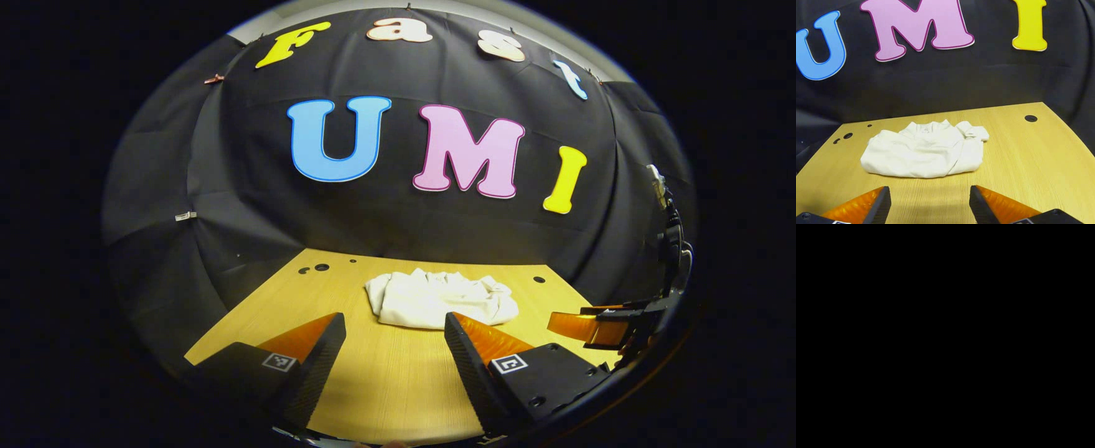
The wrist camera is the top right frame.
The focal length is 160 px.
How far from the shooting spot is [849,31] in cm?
44.7

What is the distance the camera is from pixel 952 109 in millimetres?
739

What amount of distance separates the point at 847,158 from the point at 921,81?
0.460 meters

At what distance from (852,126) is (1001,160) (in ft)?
2.436

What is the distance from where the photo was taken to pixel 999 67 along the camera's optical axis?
0.602 meters

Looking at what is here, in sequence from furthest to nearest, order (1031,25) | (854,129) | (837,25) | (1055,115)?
(854,129), (1055,115), (1031,25), (837,25)

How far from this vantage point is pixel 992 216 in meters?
0.086

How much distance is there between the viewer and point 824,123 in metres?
0.706

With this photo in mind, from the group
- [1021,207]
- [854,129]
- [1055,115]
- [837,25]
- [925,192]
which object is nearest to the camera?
[1021,207]

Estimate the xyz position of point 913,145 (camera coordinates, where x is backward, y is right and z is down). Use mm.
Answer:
(-516, -107, 129)

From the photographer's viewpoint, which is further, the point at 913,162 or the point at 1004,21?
the point at 1004,21

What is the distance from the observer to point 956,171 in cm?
38.5

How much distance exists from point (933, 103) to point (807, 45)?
0.659 meters

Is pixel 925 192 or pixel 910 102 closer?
pixel 925 192

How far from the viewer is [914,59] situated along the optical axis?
562 millimetres

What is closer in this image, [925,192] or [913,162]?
[925,192]

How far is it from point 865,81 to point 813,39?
0.337 meters

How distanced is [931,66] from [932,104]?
20.3cm

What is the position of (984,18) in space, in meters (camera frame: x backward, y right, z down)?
(-0.472, 0.156, -0.389)

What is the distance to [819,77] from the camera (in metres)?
0.516

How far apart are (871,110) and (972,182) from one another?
601 mm

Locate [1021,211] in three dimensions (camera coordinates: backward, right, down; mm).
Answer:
(-83, 60, 80)

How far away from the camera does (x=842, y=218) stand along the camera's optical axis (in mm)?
67
